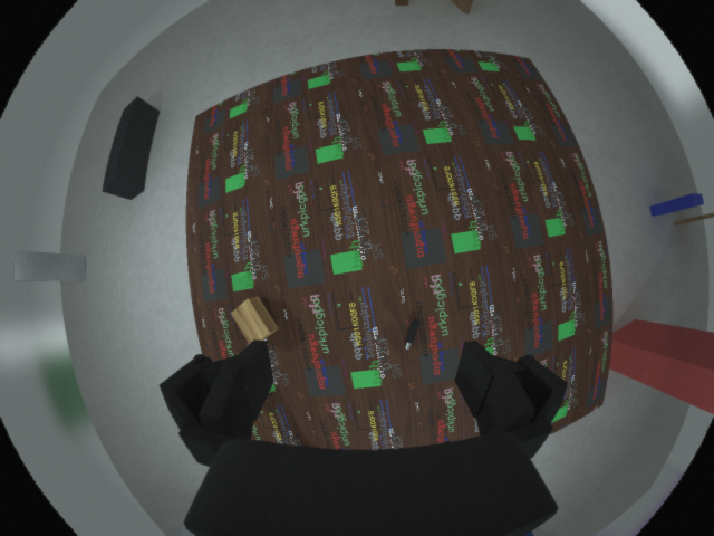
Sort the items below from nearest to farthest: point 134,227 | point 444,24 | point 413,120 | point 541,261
point 541,261 < point 413,120 < point 444,24 < point 134,227

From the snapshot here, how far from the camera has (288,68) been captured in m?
1.130

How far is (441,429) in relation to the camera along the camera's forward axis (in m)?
0.319

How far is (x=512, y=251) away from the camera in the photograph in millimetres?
315

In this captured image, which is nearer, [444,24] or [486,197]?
[486,197]

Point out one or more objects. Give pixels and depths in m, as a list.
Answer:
- block (253, 319): 0.331 m
- plug (412, 333): 0.321 m

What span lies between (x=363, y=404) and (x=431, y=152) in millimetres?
411

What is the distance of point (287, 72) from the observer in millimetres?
1129

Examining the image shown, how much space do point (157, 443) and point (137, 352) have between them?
947mm

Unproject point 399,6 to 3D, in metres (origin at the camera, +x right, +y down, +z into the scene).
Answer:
(0.339, -2.063, 1.057)

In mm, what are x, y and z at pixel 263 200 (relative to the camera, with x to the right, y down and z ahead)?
(-154, -112, 367)

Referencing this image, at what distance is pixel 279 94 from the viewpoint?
375mm

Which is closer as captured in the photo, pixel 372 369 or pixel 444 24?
pixel 372 369

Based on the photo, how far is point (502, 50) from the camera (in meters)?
0.955

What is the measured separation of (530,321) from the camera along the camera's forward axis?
0.307m

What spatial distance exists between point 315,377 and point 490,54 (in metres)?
0.742

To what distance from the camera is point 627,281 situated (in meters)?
0.817

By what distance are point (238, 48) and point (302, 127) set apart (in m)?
1.986
